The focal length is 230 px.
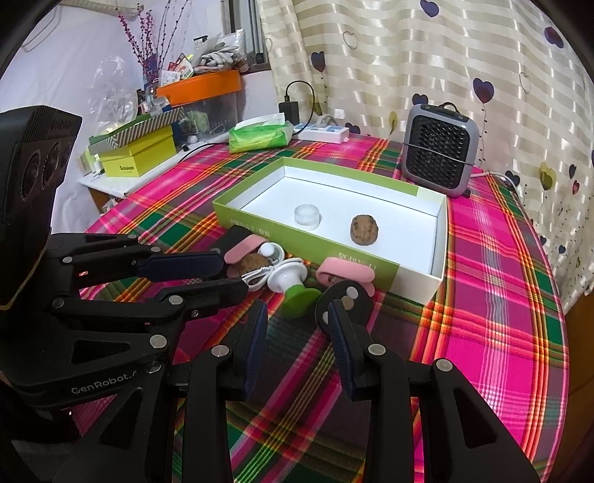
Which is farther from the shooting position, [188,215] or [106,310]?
[188,215]

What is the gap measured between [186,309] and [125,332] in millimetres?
34

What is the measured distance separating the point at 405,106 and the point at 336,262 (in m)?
0.49

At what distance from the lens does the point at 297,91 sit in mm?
531

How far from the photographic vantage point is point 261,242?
8.35 inches

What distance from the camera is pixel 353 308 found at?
0.522ft

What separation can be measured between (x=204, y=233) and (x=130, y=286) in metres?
0.11

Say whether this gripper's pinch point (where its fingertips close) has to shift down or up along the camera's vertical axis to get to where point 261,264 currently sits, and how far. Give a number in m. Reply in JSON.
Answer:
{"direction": "up", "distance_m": 0.024}

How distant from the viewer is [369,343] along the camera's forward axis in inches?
3.24

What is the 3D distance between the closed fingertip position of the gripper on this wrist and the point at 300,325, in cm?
4.8

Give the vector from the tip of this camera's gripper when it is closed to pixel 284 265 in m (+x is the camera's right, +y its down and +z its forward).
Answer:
(-0.010, -0.024, 0.043)

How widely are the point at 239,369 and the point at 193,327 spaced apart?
0.12 metres

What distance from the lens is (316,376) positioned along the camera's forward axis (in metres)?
0.14

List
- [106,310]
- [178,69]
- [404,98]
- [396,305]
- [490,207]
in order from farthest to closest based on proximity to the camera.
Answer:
1. [178,69]
2. [404,98]
3. [490,207]
4. [396,305]
5. [106,310]

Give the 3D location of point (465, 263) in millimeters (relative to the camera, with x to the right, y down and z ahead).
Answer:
(185, 16, 199)

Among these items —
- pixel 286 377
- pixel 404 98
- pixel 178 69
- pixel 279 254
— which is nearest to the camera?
pixel 286 377

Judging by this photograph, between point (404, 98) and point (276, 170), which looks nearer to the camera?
point (276, 170)

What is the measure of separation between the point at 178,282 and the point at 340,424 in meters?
0.18

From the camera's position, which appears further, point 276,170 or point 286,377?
point 276,170

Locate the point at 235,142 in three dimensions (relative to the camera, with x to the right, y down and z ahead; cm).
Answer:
(-13.3, -23.3, 45.3)

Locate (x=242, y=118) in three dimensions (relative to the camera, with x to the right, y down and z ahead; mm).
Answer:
(-194, -470, 716)

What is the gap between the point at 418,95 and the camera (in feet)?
1.28

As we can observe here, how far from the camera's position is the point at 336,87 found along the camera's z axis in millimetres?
480

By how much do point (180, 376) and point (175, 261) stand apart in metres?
0.08

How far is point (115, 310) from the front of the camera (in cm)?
7.3

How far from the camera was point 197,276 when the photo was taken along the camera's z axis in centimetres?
14.5

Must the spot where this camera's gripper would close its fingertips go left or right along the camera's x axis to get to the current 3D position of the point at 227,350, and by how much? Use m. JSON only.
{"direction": "left", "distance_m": 0.027}
